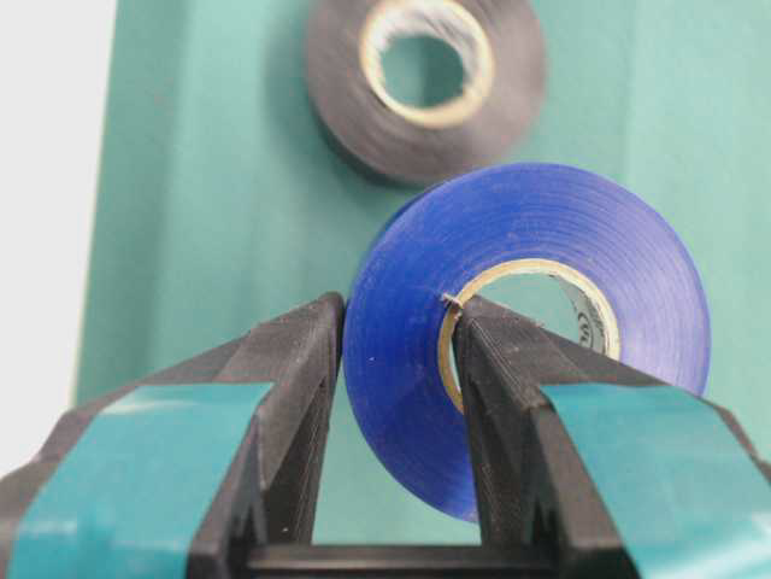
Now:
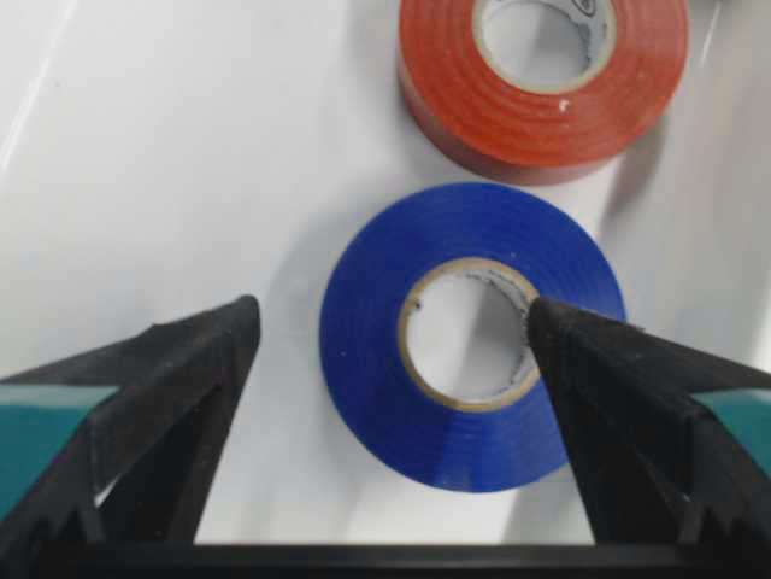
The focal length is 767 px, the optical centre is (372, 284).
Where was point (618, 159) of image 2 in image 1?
out of view
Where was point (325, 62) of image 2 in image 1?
out of view
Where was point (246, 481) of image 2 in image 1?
out of view
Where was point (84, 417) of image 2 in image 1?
on the gripper
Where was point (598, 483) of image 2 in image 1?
on the gripper
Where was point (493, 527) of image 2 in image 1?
out of view
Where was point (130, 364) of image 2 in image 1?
on the gripper
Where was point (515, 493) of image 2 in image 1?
out of view
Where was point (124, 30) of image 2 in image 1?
out of view
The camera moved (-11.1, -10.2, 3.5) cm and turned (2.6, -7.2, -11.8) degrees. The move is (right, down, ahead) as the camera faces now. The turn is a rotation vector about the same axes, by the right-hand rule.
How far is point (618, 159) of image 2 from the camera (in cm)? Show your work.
Same point in image 1: out of view, so can't triangulate
Depth by eye ≈ 21.0 cm
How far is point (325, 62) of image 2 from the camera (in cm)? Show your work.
Same point in image 1: out of view, so can't triangulate
Depth by eye ≈ 21.1 cm
